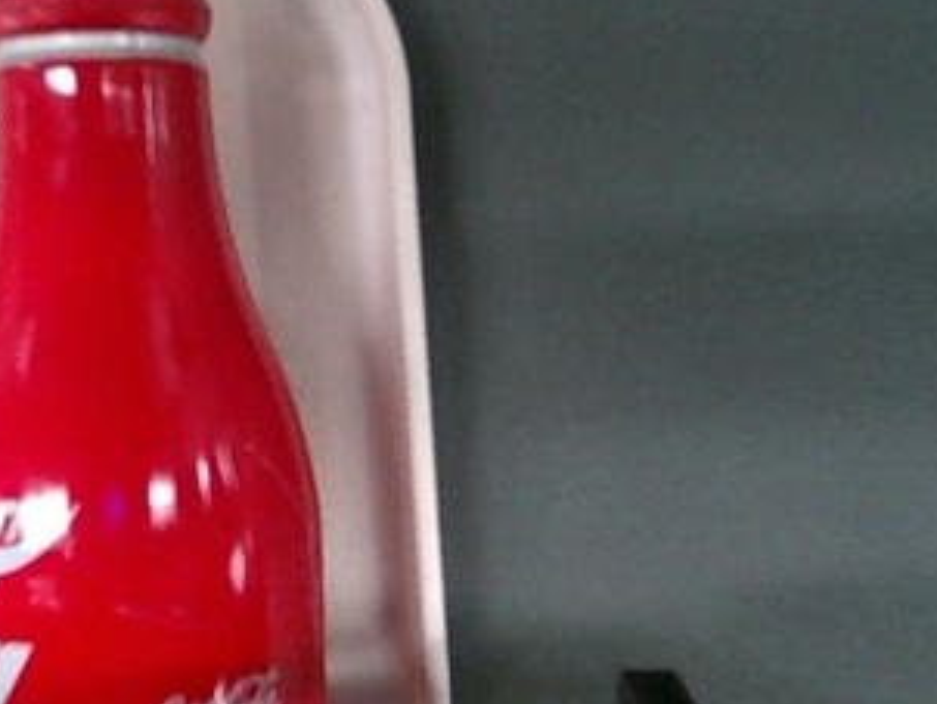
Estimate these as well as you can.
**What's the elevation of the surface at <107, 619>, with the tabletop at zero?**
6.2 centimeters

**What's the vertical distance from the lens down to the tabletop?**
18.7 centimeters

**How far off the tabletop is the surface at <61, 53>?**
5.3 centimeters

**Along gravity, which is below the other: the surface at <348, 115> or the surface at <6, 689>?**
the surface at <348, 115>

